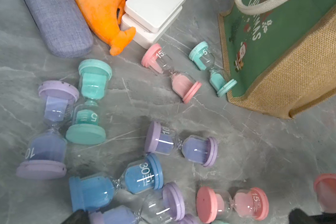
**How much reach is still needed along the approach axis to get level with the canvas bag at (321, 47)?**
9.4 inches or so.

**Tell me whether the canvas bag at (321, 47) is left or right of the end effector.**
Right, judging by the image.

